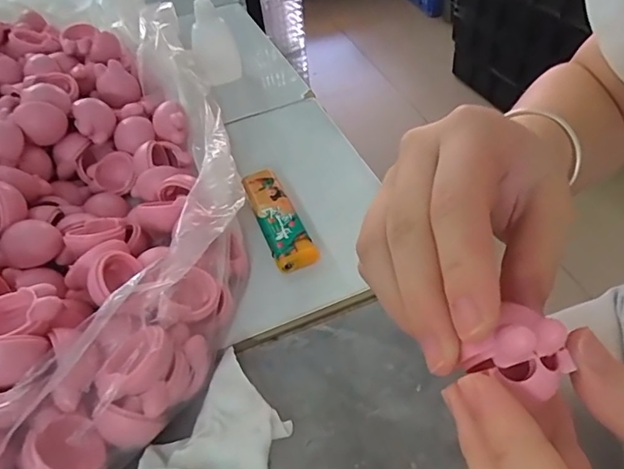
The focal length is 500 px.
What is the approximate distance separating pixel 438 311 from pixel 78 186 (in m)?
0.269

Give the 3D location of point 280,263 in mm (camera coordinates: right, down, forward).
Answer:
(-17, 16, 270)

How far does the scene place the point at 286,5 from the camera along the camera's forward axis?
1.736 metres

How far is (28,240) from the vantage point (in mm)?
254

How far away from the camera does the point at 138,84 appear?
363mm

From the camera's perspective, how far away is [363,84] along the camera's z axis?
207.7cm

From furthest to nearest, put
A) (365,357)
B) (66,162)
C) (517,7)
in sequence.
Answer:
(517,7), (66,162), (365,357)

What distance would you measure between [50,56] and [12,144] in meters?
0.116

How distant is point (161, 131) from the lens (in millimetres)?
329

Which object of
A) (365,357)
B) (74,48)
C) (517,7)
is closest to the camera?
(365,357)

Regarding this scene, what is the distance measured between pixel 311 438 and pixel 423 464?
0.047 meters

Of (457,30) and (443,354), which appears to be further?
(457,30)

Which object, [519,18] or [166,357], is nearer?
[166,357]

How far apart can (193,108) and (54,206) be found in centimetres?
10.8

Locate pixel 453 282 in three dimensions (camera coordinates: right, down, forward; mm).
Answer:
(41, 14, 144)

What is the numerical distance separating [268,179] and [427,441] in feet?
0.586

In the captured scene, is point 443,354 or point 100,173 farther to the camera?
point 100,173

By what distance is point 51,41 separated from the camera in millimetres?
384

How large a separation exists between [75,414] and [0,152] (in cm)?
16.9

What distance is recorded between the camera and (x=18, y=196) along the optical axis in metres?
0.272

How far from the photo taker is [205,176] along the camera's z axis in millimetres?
281

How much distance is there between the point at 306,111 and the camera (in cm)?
38.9

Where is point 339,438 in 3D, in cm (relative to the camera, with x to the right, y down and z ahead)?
(1.2, 8.7, 21.1)
